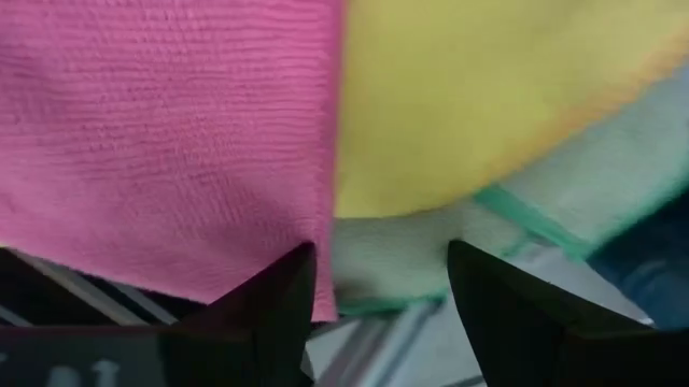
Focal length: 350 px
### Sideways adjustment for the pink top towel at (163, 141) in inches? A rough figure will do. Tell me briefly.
Maybe 2 inches to the left.

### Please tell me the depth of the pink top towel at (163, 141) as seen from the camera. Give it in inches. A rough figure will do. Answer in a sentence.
Its depth is about 3 inches.

